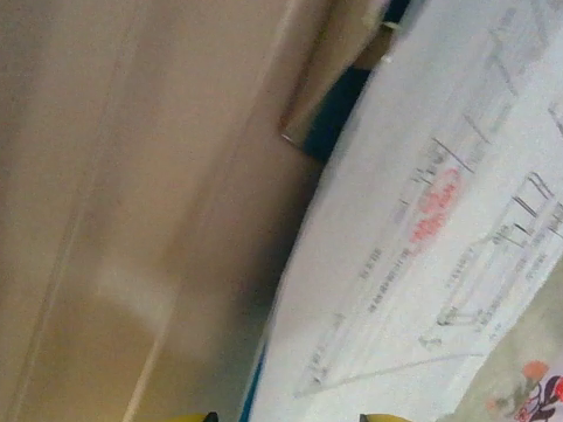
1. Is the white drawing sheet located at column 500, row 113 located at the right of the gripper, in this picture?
yes
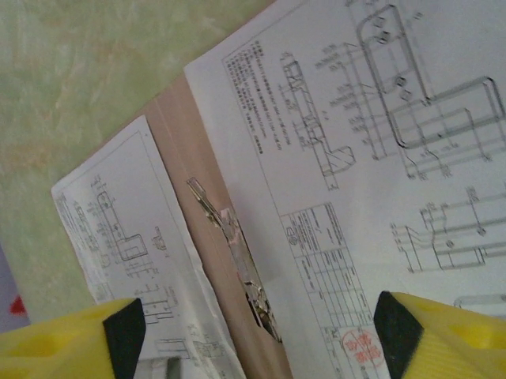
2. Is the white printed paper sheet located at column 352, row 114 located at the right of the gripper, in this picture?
yes
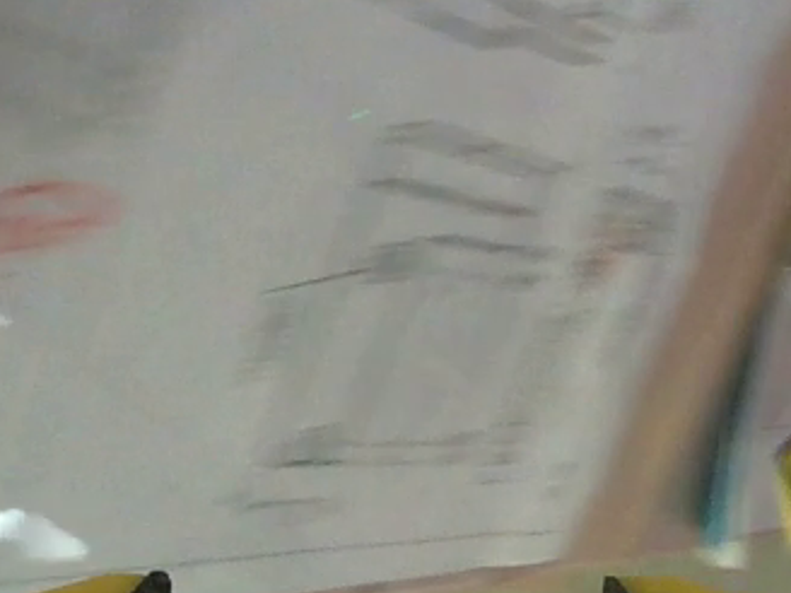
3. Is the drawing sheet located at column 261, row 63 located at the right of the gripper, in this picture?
no
